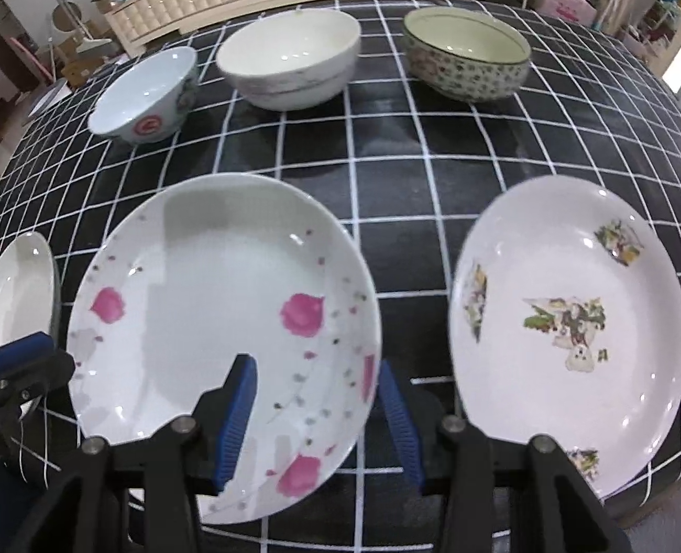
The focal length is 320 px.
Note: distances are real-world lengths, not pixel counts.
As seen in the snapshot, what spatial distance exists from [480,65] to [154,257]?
0.25 metres

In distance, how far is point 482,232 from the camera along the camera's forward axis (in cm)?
14.6

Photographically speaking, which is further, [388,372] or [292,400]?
[292,400]

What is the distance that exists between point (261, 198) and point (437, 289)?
110 mm

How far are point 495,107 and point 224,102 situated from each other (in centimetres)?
23.9

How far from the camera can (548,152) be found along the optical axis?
0.20 metres

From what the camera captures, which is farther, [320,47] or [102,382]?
[320,47]

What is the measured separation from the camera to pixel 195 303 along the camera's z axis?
0.18m

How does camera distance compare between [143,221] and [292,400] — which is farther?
[143,221]

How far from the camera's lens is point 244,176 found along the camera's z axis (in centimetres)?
16.6

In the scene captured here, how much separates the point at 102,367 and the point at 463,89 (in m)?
0.31

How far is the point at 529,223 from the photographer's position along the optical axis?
0.16 meters

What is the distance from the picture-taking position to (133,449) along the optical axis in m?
0.06

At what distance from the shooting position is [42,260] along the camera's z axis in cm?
18.3

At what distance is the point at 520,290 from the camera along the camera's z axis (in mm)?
159

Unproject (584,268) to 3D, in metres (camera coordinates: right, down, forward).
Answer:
(0.155, -0.006, 0.159)

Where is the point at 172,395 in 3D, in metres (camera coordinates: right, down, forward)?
(-0.097, 0.070, 0.160)

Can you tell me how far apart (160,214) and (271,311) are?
0.10 metres

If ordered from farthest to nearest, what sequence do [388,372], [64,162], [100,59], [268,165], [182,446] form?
[100,59]
[64,162]
[268,165]
[388,372]
[182,446]

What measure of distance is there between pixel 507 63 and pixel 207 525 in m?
0.35

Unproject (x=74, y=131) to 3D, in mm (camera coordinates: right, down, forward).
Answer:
(-360, -203, 291)

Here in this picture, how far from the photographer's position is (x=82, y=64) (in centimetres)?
103.5

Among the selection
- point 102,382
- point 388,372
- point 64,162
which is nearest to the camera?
point 388,372
